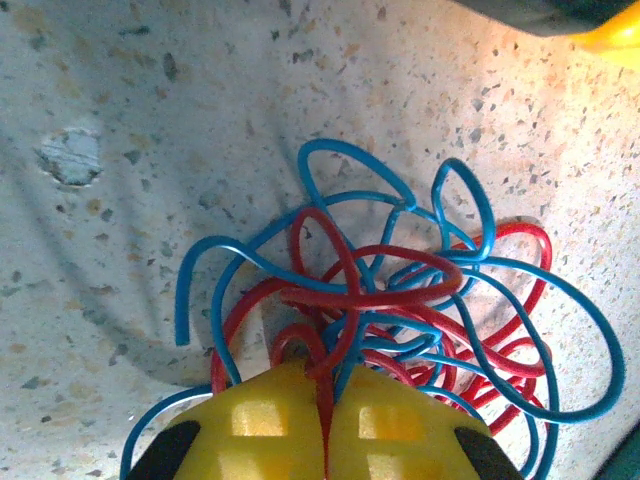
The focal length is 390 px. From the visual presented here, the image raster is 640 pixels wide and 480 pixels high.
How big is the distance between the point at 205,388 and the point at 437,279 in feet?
0.203

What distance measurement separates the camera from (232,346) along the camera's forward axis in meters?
0.084

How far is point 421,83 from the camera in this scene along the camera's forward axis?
0.080m

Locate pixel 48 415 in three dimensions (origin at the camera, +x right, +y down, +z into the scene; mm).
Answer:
(-50, 32, 71)

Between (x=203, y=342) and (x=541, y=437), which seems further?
(x=541, y=437)

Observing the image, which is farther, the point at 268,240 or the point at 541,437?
the point at 541,437

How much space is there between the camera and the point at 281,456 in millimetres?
58

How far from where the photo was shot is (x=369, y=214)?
8.7 centimetres

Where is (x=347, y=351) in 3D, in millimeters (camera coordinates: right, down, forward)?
(5, 22, 76)

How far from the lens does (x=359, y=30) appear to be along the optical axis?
7.0 cm

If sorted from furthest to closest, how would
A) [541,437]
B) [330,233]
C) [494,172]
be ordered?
1. [541,437]
2. [494,172]
3. [330,233]

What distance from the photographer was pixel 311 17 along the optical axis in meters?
0.066

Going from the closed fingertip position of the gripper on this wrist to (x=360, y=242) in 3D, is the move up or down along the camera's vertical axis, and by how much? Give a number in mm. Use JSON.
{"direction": "up", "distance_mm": 34}

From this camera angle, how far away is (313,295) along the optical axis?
0.070m

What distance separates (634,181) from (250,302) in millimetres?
140

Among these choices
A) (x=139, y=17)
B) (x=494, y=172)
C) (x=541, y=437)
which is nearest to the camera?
(x=139, y=17)

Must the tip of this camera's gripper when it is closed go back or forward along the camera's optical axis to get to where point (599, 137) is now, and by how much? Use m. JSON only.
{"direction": "forward", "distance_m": 0.022}

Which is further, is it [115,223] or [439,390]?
[439,390]

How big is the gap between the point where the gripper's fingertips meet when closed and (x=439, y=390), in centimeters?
3.8

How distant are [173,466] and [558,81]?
0.386 ft

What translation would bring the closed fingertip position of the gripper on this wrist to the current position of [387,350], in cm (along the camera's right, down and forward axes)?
(1.5, -0.7, 0.2)

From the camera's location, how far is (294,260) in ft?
0.265

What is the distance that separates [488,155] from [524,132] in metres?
0.013

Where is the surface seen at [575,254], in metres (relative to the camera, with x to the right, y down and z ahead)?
(0.090, 0.005, 0.135)

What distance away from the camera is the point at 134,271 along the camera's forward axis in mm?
68

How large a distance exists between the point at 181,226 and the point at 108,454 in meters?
0.052

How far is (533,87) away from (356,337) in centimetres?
7.5
